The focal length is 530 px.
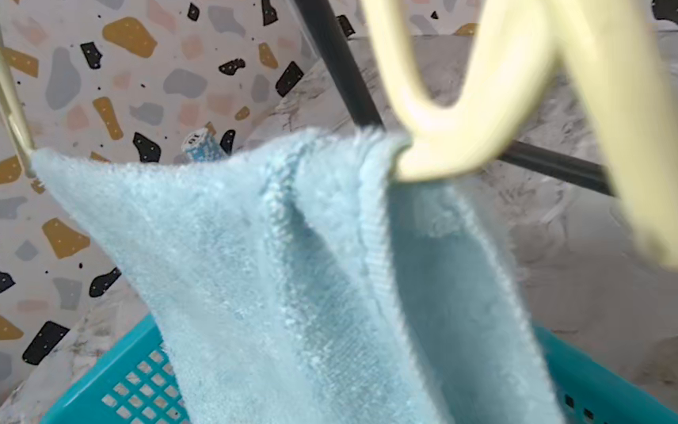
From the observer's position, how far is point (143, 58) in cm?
75.3

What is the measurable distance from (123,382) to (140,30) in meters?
0.49

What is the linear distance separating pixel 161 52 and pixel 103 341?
36.4cm

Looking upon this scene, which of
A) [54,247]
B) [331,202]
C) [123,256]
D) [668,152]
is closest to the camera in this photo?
[668,152]

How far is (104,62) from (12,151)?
0.485 feet

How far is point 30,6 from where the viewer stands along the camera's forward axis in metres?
0.67

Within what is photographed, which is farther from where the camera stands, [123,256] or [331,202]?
[123,256]

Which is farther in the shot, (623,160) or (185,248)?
(185,248)

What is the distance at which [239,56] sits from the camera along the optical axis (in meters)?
0.84

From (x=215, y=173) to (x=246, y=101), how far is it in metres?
0.74

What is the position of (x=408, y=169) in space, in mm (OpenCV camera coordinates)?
(11, -6, 85)

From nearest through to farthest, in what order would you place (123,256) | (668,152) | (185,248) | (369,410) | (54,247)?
(668,152)
(369,410)
(185,248)
(123,256)
(54,247)

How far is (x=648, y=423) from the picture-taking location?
191 millimetres

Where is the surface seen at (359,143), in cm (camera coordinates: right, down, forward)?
(0.4, -1.0, 9.4)

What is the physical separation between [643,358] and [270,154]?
0.981ft

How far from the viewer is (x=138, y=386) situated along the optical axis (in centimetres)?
39.0

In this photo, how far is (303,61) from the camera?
0.91 metres

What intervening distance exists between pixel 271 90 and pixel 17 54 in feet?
1.08

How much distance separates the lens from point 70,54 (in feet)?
2.30

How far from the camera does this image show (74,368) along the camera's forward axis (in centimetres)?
58.9

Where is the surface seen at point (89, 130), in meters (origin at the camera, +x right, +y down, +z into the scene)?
(-0.305, -0.086, 0.719)

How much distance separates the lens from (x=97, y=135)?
2.384 ft
